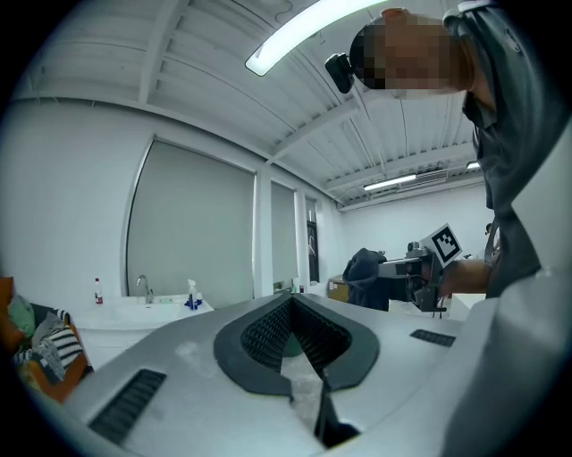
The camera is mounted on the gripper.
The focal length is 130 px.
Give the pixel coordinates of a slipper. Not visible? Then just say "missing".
missing
what is distance of the cloth located at 364,270 to the camera
Answer in m. Roughly is fine. Not visible? Then just say "missing".
0.2 m
